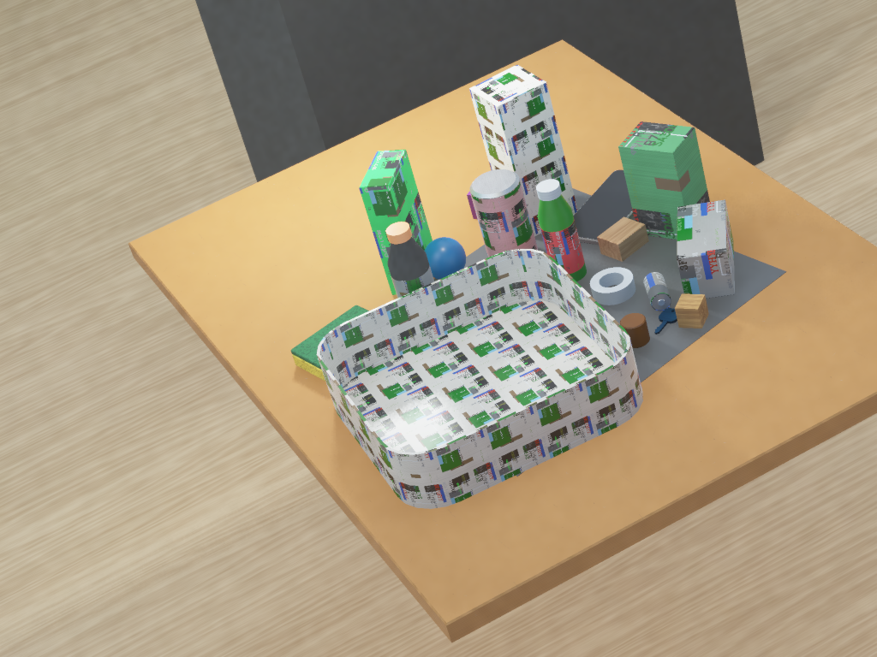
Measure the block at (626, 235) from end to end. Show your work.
Actual size ≈ 6.4 cm
Endpoints: (603, 254), (642, 224)
Size in pixels = √((642 − 603)² + (254 − 224)²) = 49 px
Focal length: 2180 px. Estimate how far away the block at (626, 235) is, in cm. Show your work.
Distance from the camera = focal length × actual size / size in pixels = 2180 × 6.4 / 49 = 284.7 cm
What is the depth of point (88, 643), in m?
3.51
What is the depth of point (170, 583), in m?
3.59
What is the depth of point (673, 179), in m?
2.75
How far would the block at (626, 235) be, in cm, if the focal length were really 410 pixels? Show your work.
Distance from the camera = focal length × actual size / size in pixels = 410 × 6.4 / 49 = 53.6 cm
